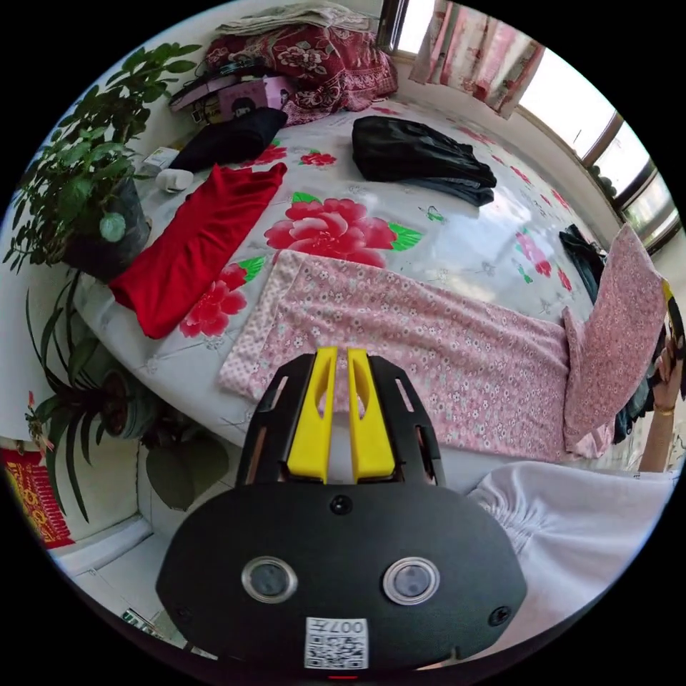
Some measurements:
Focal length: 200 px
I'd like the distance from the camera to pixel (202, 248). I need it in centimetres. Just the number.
25.0
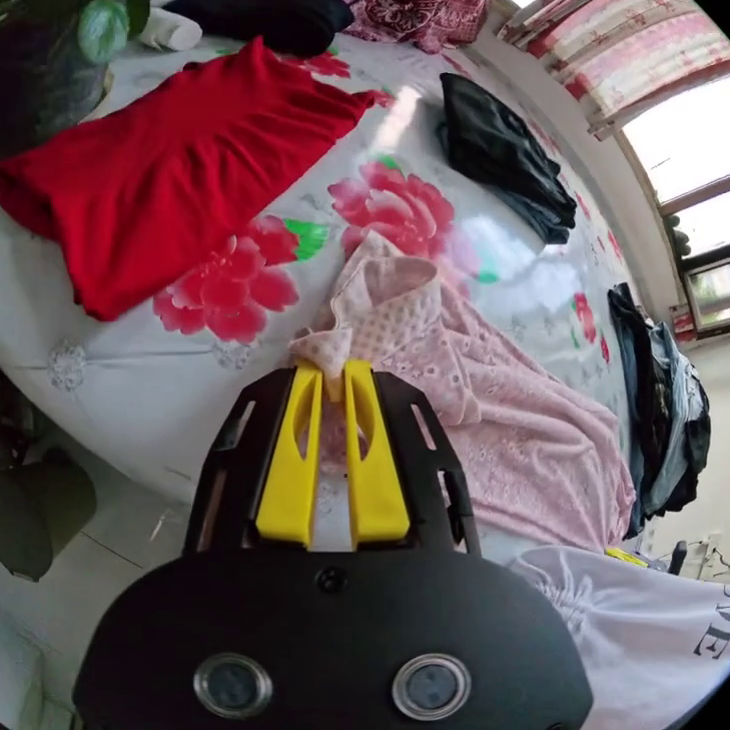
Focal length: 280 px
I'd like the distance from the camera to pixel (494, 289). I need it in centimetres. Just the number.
35.4
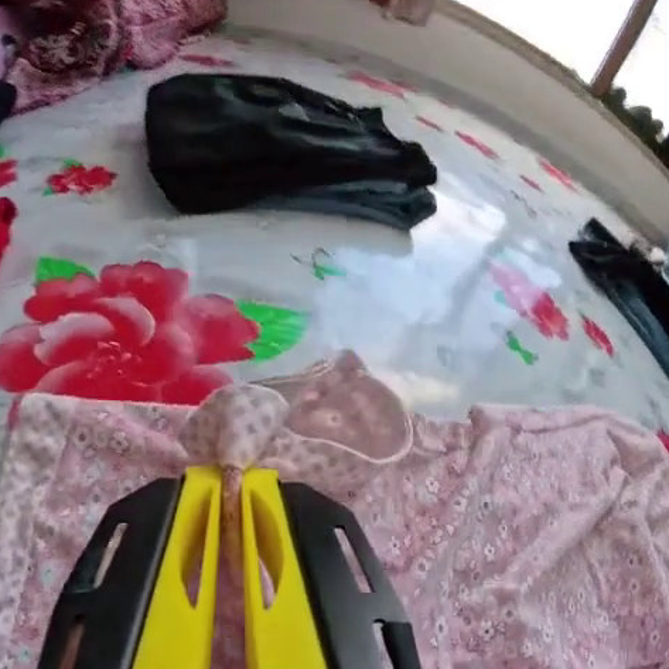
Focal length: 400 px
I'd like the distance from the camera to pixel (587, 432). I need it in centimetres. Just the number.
42.4
